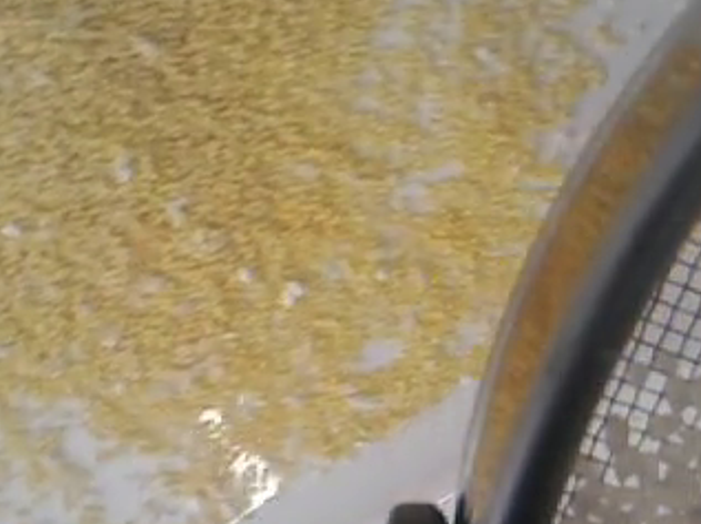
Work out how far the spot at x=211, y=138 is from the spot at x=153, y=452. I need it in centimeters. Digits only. 7.3
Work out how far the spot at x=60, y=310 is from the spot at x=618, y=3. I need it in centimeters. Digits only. 13.2
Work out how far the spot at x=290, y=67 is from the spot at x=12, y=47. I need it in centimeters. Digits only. 5.3
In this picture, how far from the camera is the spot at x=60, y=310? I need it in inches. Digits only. 9.3
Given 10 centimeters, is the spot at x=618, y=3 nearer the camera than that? Nope.
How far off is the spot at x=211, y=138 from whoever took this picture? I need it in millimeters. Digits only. 225
